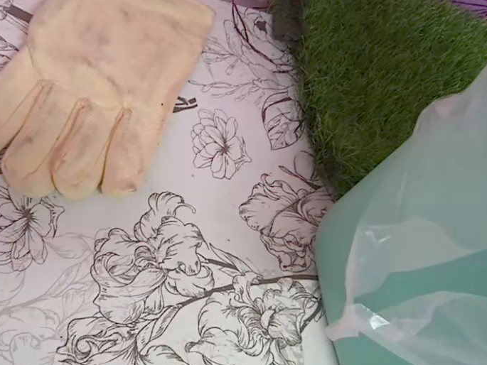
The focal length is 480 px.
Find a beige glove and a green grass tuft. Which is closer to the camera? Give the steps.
Beige glove: pixel (82, 96), depth ≈ 38.0 cm
Green grass tuft: pixel (389, 48), depth ≈ 49.1 cm
Comparison: 38.0 < 49.1
Closer to the camera: beige glove
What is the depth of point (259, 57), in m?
0.479
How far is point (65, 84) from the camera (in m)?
0.378
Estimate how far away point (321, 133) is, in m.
0.428
